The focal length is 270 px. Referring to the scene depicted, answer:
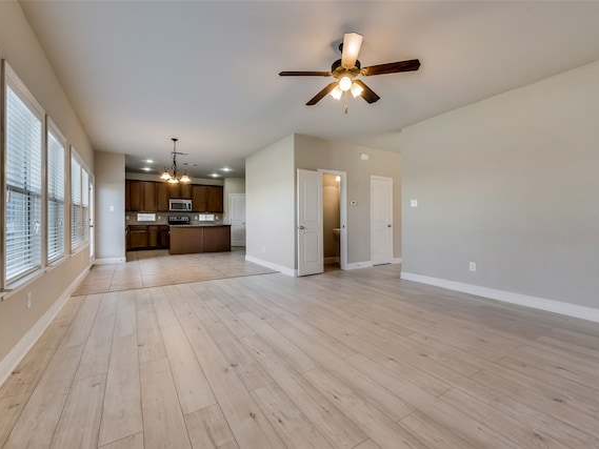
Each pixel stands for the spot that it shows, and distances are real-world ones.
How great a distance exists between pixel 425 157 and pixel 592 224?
2157 millimetres

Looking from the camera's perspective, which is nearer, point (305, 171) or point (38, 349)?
point (38, 349)

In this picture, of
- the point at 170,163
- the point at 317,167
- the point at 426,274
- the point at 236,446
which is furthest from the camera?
the point at 170,163

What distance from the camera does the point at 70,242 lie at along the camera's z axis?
377 cm

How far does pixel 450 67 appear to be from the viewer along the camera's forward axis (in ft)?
9.37

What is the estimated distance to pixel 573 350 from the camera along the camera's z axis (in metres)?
2.17

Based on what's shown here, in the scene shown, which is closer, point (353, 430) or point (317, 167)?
point (353, 430)

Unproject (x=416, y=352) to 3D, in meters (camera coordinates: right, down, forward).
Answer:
(0.92, 1.01, 2.13)

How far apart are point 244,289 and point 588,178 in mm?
4268

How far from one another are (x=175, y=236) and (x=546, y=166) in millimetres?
8176

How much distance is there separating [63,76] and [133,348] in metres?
3.07

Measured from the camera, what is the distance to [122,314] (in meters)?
2.97

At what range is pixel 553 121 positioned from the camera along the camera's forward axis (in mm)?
3071

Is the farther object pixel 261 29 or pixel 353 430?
pixel 261 29

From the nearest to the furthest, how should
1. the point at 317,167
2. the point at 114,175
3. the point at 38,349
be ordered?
the point at 38,349 → the point at 317,167 → the point at 114,175

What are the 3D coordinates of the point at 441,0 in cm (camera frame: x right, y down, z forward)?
(103, -163, 198)

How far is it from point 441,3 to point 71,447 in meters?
3.46

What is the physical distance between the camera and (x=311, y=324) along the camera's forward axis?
2.71m

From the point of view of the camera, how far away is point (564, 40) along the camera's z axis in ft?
7.99

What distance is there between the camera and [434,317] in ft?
9.52

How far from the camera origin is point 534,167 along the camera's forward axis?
3.22 meters

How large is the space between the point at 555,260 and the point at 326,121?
136 inches

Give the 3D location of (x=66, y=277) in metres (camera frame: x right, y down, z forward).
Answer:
(-3.04, 0.69, 3.55)
